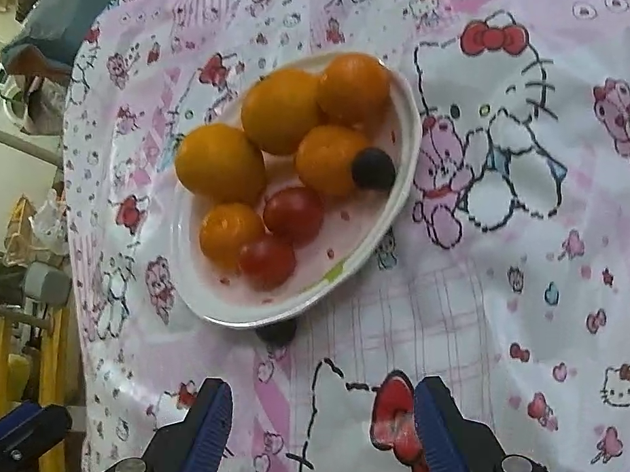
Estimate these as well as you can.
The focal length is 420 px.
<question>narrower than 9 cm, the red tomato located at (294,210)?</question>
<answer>Yes</answer>
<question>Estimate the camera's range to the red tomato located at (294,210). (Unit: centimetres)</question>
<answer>It's about 23.6 cm away.</answer>
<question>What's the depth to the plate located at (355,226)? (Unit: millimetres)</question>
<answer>Roughly 234 mm.</answer>
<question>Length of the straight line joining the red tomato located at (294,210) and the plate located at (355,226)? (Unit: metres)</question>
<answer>Around 0.035 m.</answer>
